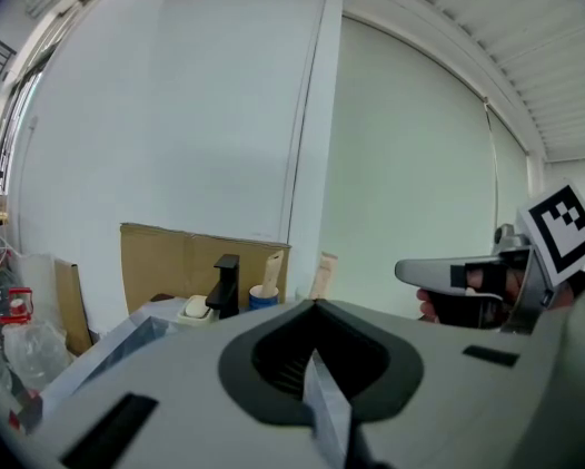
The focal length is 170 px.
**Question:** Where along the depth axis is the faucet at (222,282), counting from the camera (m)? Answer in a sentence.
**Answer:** The faucet at (222,282) sits 0.401 m from the camera.

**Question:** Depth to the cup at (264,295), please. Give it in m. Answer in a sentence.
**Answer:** The cup at (264,295) appears at a camera distance of 0.410 m.

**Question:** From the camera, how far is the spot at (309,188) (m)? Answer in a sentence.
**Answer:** In camera coordinates, the spot at (309,188) has a depth of 0.527 m.

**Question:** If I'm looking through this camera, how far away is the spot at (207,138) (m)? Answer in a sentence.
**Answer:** The camera sees the spot at (207,138) at a depth of 0.502 m.

